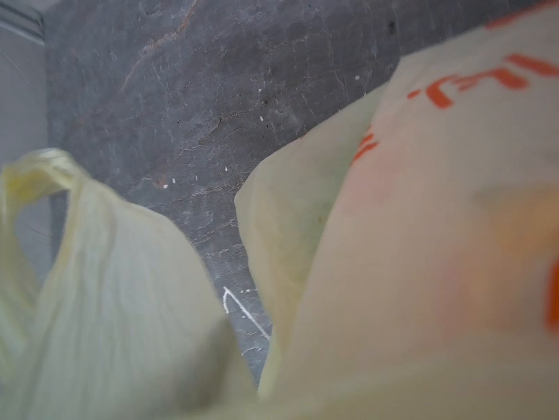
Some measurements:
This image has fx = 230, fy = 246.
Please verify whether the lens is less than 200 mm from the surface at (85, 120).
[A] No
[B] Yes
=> [A]
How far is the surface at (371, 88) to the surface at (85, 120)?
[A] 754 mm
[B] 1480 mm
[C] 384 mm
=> [C]
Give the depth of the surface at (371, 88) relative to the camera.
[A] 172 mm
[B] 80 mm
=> [A]
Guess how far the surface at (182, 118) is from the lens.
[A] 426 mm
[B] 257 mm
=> [B]
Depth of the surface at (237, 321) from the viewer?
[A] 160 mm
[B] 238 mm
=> [B]
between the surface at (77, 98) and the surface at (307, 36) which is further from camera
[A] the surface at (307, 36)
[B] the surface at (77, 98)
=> [B]
